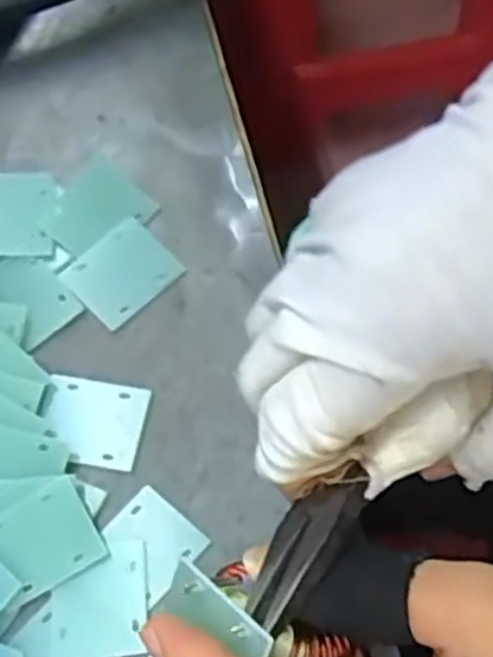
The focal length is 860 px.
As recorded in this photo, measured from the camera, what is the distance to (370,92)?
116.3cm

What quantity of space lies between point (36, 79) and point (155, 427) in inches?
6.30

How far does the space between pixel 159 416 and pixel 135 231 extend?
72 mm

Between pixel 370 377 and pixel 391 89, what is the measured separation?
1.035 meters

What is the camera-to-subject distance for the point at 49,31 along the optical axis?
37.9cm

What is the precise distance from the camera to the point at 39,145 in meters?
0.344

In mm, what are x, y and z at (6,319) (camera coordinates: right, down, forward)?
(-81, -3, 303)

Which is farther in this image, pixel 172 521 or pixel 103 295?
pixel 103 295

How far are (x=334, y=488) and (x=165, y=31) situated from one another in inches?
9.03

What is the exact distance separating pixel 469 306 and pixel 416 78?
1042mm

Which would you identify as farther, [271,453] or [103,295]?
[103,295]

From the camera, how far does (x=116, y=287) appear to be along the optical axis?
0.311 m

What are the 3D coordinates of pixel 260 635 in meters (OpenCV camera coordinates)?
(0.003, 0.071, 0.195)

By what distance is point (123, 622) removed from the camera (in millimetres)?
259

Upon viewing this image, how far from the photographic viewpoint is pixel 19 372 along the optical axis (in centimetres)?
29.4

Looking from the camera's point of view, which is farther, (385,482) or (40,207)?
(40,207)

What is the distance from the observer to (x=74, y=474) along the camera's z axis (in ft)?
0.927

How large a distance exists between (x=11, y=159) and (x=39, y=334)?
7.7cm

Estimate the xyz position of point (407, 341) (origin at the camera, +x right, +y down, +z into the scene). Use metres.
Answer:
(0.036, 0.003, 0.193)

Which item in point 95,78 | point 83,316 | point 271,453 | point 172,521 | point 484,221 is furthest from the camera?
point 95,78

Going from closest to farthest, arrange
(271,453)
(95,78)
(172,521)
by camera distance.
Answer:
(271,453) < (172,521) < (95,78)

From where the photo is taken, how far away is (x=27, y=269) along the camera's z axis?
315 mm

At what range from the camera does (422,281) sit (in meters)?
0.191
